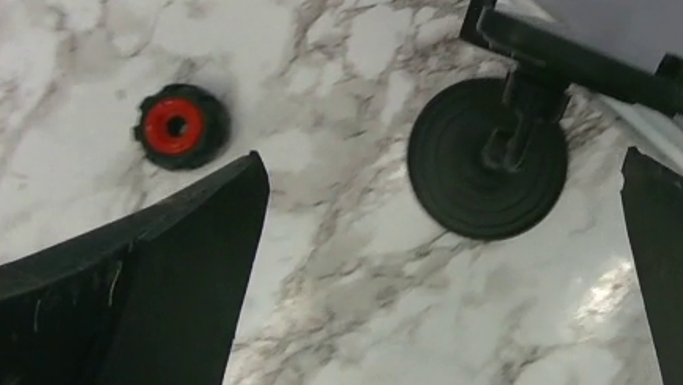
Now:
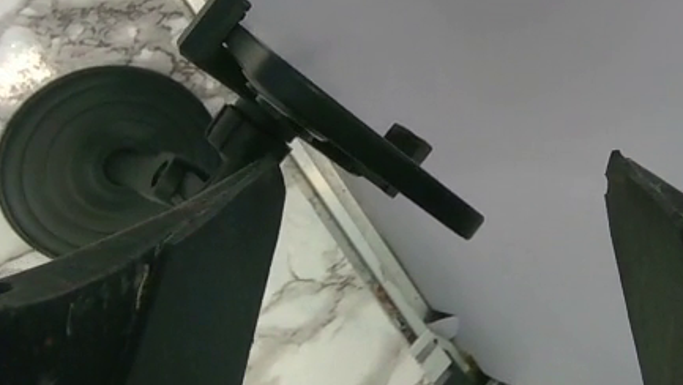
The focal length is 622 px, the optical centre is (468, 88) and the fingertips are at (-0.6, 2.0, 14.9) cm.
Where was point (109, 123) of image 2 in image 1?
[472, 126]
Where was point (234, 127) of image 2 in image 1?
[516, 87]
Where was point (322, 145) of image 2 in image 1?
[591, 85]
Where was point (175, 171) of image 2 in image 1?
[499, 140]
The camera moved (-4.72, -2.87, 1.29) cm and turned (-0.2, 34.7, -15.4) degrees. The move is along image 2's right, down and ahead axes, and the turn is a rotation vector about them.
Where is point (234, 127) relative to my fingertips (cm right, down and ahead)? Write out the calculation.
Same point in image 1: (516, 87)
Lens distortion: small
Corrected for the turn = (516, 87) rotated by (0.2, -34.7, 15.4) degrees = (109, 42)
Parallax in x = 109 - 234 = -125 px
Pixels from centre = 109 - 468 = -359 px
Depth = (focal length · move right - pixels from centre · move ahead) / parallax = (622 · (-4.72) - (-359) · 1.29) / (-125) = (-2935.84 - (-463.11)) / (-125) = -2472.73 / (-125) = 19.8 cm
Right of the camera = (x - centre x) · depth / focal length = (234 - 468) · 19.8 / 622 = -7.4 cm
Down from the camera = (y - centre y) · depth / focal length = (127 - 88) · 19.8 / 622 = 1.2 cm
From the fingertips = (right, down, depth) - fingertips = (-7.4, 1.2, 19.8) - (-0.6, 2.0, 14.9) = (-6.8, -0.8, 4.9) cm
Is that point where the fingertips would close? no
